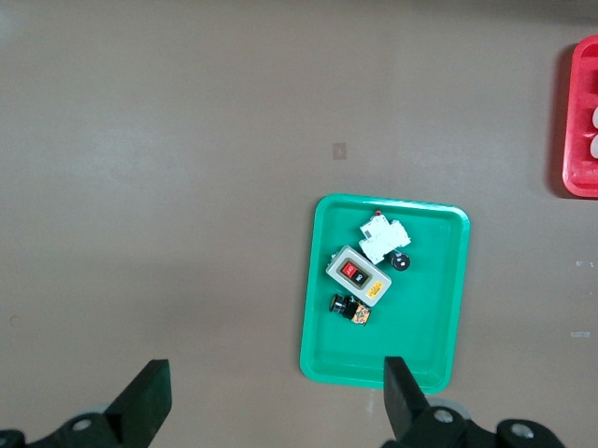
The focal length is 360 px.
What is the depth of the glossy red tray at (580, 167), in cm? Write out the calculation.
Actual size ≈ 25.0 cm
Opposite edges: (580, 43), (580, 195)
Apparent size = 195 - 43 = 152 px
Distance = focal length · actual size / apparent size = 360 · 25.0 / 152 = 59.2 cm
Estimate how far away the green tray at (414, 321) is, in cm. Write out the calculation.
Actual size ≈ 32.8 cm
Opposite edges: (374, 388), (394, 199)
Apparent size = √((394 - 374)² + (388 - 199)²) = 190 px
Distance = focal length · actual size / apparent size = 360 · 32.8 / 190 = 62.1 cm
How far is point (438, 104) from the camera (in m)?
0.624
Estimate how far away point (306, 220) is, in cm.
64.4
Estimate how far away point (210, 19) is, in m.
0.628
